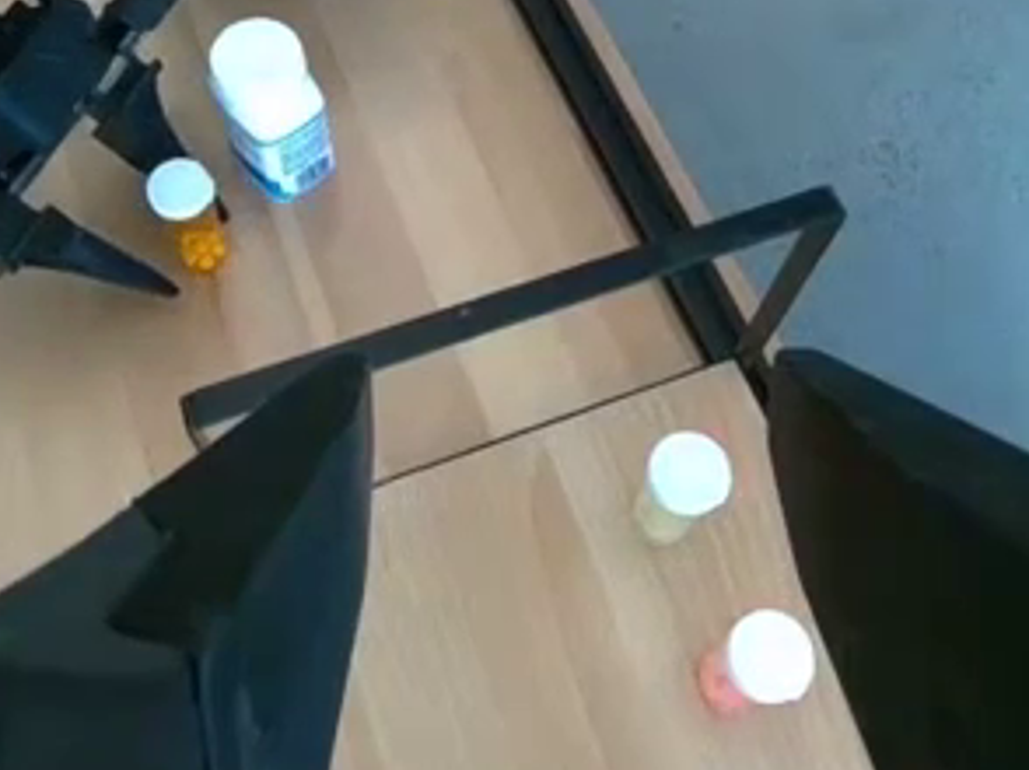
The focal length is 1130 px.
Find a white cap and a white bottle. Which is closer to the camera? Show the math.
White cap: pixel (768, 649), depth ≈ 34.4 cm
White bottle: pixel (260, 78), depth ≈ 48.0 cm
Compare the depths: 34.4 < 48.0
Closer: white cap
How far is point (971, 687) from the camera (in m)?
0.073
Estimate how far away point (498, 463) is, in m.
0.427
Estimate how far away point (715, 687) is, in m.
0.377
